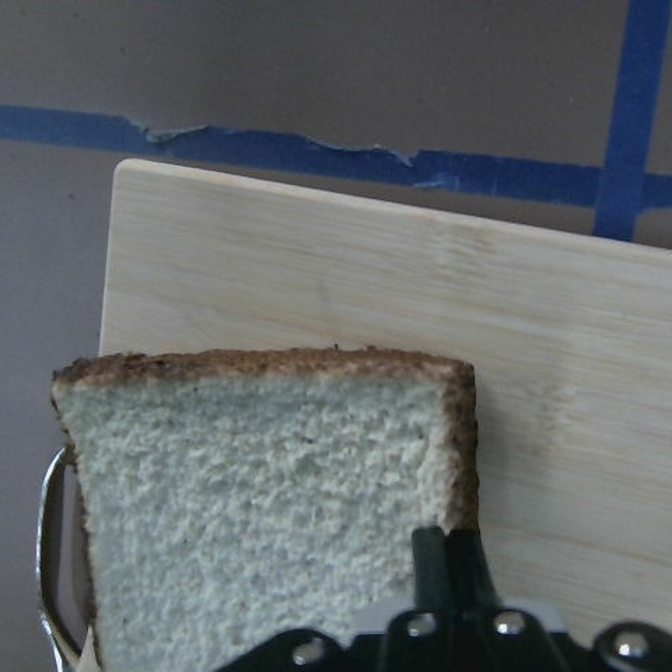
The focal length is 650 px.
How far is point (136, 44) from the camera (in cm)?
18.1
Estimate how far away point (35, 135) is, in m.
0.19
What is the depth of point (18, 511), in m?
0.22
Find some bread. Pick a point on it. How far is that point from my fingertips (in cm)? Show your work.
Where the fingertips would meet: pixel (445, 570), depth ≈ 16.0 cm
Bread: pixel (259, 486), depth ≈ 16.4 cm
Ahead = object depth − fingertip depth = 16.4 − 16.0 = 0.4 cm
Right of the fingertips ≈ -4.6 cm
Down from the fingertips ≈ -2.0 cm
Distance = √(ahead² + right² + down²) = √(0.4² + (-4.6)² + (-2.0)²) = 5.0 cm
